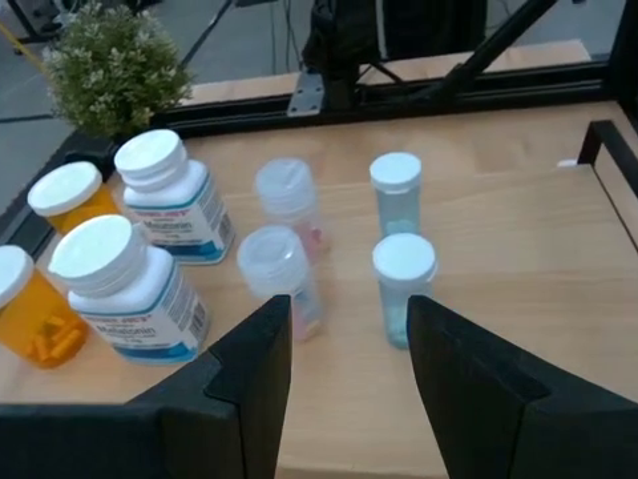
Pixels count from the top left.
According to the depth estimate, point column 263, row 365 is 2.8 inches from the camera.
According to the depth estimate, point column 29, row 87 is 132.3 inches from the camera.
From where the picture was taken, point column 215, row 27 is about 137.6 inches away.
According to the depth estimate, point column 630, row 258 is 9.0 inches from the camera.
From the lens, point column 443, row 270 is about 9.7 inches away.
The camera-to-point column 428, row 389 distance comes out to 3.6 inches.
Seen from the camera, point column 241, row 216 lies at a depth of 12.2 inches.
